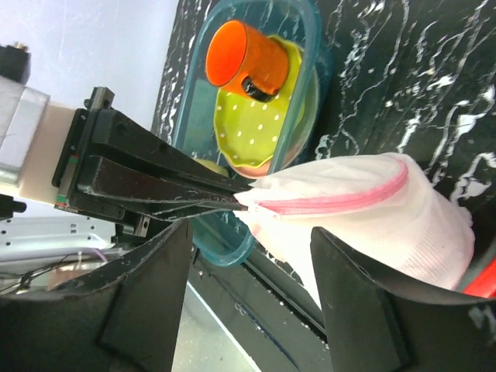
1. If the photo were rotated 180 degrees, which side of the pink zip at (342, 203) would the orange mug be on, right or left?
Right
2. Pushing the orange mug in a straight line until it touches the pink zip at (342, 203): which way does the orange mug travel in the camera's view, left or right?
Right
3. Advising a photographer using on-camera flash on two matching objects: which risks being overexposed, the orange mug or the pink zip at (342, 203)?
The pink zip
